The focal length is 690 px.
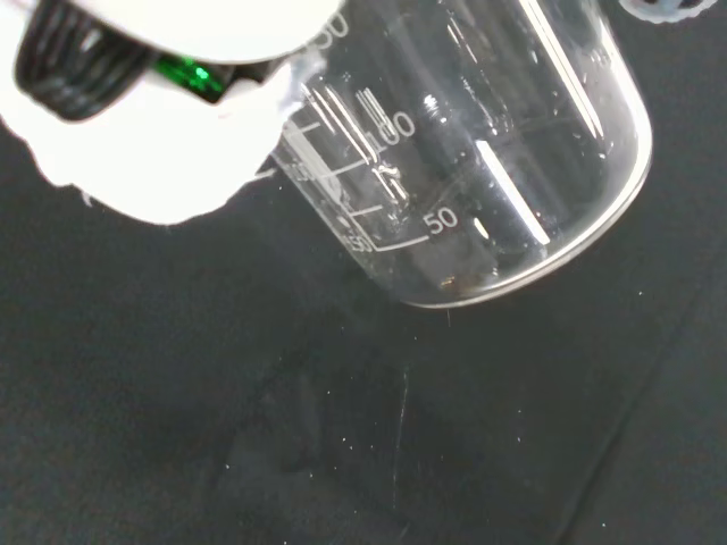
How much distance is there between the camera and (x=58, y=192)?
9.64 inches

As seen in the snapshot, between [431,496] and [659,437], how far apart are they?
193 mm

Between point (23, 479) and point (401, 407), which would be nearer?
point (23, 479)

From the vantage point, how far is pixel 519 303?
0.378m

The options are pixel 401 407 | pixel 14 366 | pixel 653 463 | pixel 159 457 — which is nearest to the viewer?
pixel 14 366

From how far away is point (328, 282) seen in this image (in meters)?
0.310

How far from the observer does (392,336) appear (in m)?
0.333

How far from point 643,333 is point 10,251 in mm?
360

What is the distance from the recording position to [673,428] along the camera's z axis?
18.43 inches

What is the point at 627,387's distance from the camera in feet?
1.428

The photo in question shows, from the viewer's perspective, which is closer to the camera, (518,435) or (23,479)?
(23,479)

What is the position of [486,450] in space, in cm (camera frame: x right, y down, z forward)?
(6.4, 9.5, 37.2)

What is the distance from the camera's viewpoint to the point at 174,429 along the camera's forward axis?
0.276 meters

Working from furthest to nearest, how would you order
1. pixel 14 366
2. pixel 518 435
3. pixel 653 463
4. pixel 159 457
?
1. pixel 653 463
2. pixel 518 435
3. pixel 159 457
4. pixel 14 366

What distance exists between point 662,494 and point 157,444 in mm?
351

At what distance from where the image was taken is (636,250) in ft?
1.405

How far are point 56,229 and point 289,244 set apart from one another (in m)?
0.092

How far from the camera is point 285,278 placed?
11.74 inches

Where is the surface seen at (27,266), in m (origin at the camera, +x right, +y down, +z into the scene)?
(-0.117, -0.003, 0.242)

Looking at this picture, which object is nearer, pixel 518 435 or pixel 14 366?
pixel 14 366

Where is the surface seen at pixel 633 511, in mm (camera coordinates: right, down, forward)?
(171, 153, 449)

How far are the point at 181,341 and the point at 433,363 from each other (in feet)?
0.429
